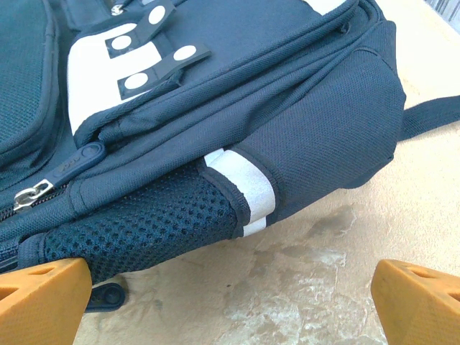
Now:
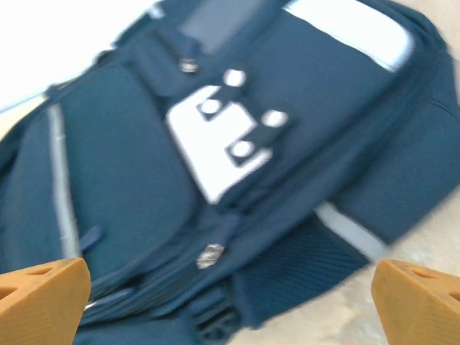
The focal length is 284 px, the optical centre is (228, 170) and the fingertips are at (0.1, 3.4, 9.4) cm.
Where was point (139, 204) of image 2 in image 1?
out of view
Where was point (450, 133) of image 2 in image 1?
[381, 78]
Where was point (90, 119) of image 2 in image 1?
out of view
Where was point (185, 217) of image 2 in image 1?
[17, 139]
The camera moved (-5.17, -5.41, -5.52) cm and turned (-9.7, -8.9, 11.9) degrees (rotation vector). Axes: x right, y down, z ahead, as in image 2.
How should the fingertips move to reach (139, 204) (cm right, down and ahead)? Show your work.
Same point in image 1: out of view, so can't triangulate
Depth ≈ 21.6 cm
Right of the camera = (x − centre x) × depth ÷ focal length = (139 − 228) × 21.6 ÷ 284 = -6.8 cm
Down from the camera = (y − centre y) × depth ÷ focal length = (204 − 170) × 21.6 ÷ 284 = 2.6 cm
Offset = (right, down, depth) − fingertips = (-6.8, 2.6, 21.6) − (0.1, 3.4, 9.4) = (-6.9, -0.8, 12.2) cm
Is that point where the fingertips would close? no
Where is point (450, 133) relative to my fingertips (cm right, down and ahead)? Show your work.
Same point in image 1: (381, 78)
Lens distortion: small
Corrected for the turn = (381, 78) rotated by (9.7, 8.9, -11.9) degrees = (428, -34)
Parallax in y = -34 − 133 = -167 px
Pixels from centre = -34 − 170 = -204 px
Depth = (focal length × move down − pixels from centre × move ahead) ÷ parallax = (284 × (-5.41) − (-204) × (-5.52)) ÷ (-167) = (-1536.44 − 1126.08) ÷ (-167) = -2662.52 ÷ (-167) = 15.9 cm
Right of the camera ≈ 12.6 cm
Down from the camera ≈ -2.1 cm
Offset = (right, down, depth) − fingertips = (12.6, -2.1, 15.9) − (0.1, 3.4, 9.4) = (12.5, -5.5, 6.5) cm
Is that point where the fingertips would close? no
